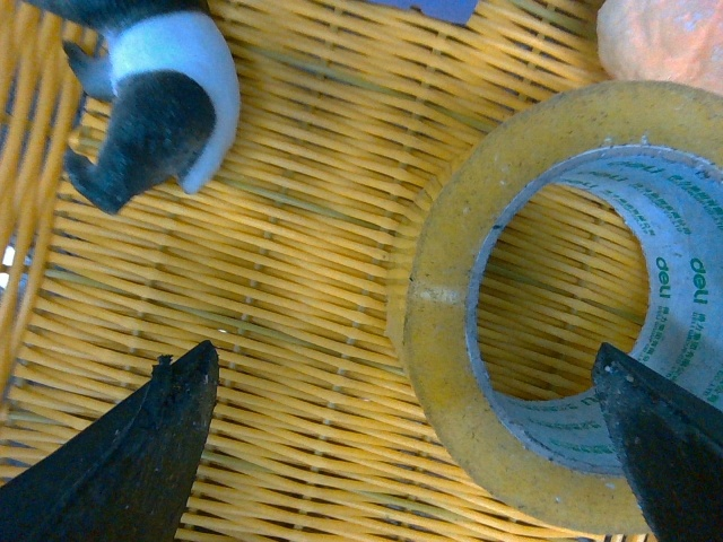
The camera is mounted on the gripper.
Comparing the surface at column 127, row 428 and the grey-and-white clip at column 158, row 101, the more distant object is the grey-and-white clip at column 158, row 101.
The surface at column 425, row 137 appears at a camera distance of 156 millimeters.
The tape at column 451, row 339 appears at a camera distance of 106 millimeters.
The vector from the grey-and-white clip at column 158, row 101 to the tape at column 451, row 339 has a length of 90 millimeters.
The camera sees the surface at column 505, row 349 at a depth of 160 millimeters.
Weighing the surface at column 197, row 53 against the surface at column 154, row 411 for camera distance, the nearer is the surface at column 154, row 411.
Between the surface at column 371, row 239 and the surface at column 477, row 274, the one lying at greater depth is the surface at column 371, row 239.
